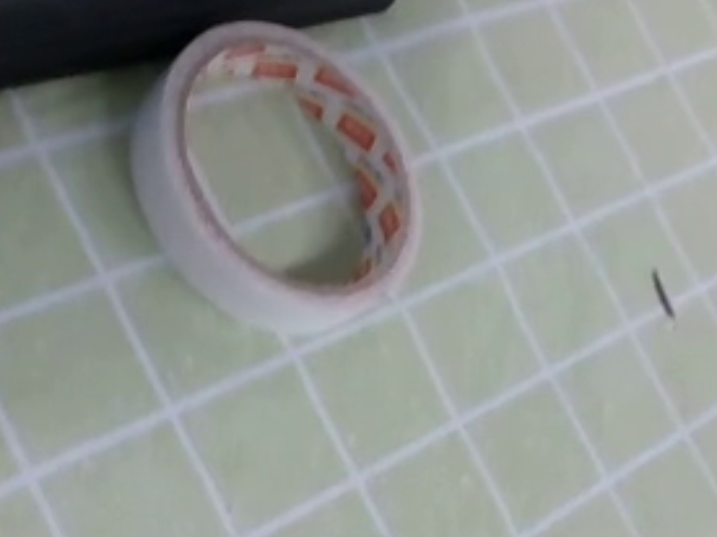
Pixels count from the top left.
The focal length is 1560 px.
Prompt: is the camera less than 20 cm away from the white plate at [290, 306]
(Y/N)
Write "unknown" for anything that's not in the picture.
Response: unknown

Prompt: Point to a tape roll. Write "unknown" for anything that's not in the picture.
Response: [271, 169]

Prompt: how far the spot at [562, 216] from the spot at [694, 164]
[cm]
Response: about 8.7 cm

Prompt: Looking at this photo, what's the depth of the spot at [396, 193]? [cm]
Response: about 48.3 cm

